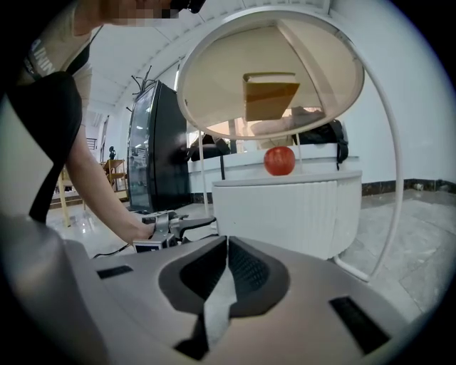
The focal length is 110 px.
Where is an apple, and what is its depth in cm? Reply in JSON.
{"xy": [278, 160], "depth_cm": 23.6}
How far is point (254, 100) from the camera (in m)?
0.302
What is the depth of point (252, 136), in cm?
61.1
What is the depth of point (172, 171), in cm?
83.1
